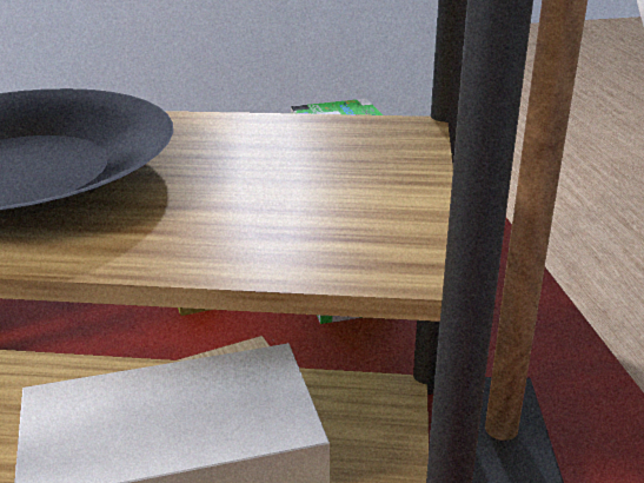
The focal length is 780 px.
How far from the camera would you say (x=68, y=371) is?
565mm

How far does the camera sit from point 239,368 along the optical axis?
509 mm

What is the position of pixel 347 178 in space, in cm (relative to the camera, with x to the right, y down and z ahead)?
(1.3, -3.1, 39.1)

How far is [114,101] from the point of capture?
44.5 cm

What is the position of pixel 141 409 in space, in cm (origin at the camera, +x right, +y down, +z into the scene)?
(-11.1, 10.4, 47.3)

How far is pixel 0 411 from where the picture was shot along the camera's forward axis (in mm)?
527

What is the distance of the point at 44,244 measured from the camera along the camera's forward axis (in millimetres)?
334

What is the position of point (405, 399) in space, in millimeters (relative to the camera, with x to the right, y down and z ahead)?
(58, 110, 538)

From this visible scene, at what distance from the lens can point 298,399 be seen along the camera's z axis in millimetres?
481

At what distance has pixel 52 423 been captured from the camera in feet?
1.52

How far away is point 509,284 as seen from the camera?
1.462ft

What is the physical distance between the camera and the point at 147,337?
0.62 m
